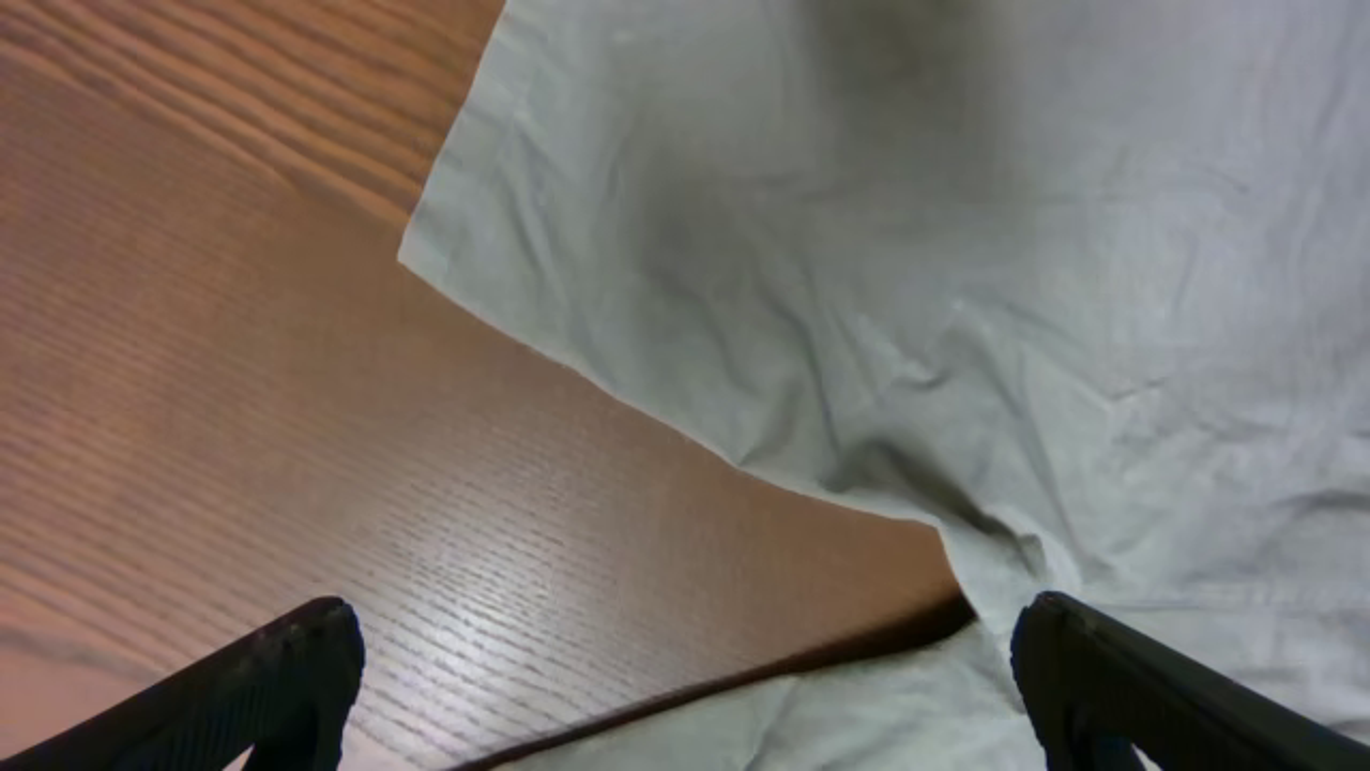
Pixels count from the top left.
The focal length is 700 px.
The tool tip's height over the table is 6.7 inches.
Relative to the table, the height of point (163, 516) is 0.0 inches.
